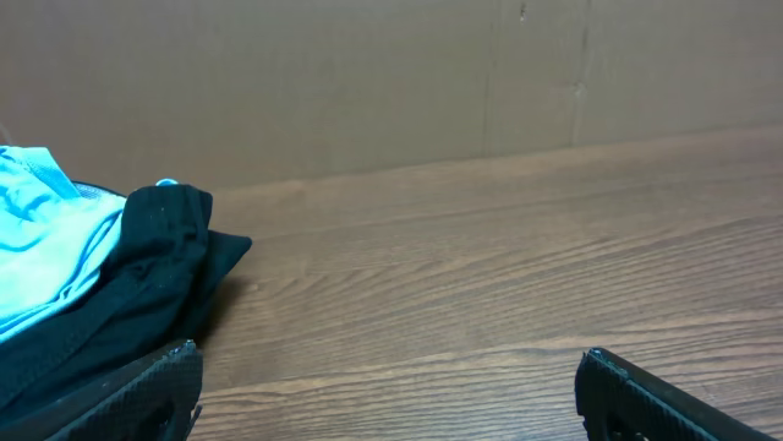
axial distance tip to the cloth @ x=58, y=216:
7.8 inches.
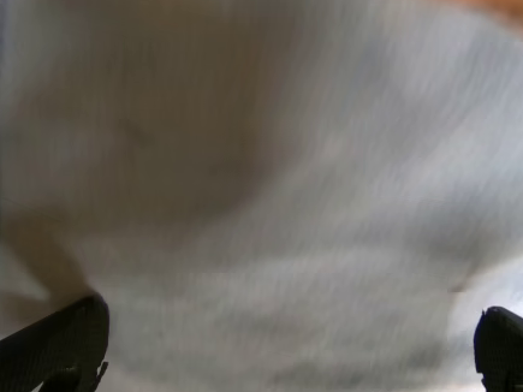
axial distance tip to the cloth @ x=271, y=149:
0.5 inches.
